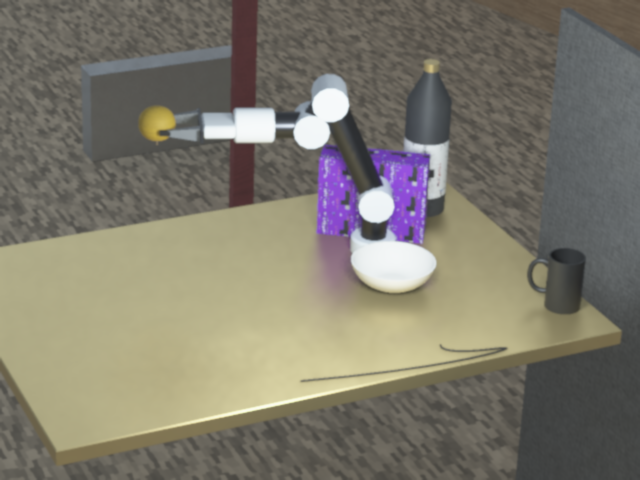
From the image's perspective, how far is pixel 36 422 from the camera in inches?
121.26

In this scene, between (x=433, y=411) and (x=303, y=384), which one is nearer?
(x=303, y=384)

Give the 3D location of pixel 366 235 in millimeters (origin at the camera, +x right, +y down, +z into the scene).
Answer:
(88, -8, 3601)

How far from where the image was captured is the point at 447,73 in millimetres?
6748

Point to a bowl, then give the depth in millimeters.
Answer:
(393, 265), 3569 millimeters

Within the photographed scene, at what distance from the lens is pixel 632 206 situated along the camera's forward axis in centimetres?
381.0

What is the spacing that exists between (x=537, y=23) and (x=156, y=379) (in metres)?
4.266

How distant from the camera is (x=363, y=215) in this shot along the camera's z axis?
3564mm

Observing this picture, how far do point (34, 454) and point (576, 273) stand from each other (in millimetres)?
1645

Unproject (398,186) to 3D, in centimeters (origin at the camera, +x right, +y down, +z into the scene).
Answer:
(14.9, -10.1, 362.8)

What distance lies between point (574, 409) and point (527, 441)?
0.252 m

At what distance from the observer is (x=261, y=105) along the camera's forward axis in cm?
643.4

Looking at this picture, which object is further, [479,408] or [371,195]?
[479,408]

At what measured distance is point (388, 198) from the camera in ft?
11.647

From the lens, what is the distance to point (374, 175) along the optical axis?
11.640ft

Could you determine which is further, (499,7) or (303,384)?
(499,7)

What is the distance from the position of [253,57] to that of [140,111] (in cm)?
64.9

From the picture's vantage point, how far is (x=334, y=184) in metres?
3.645
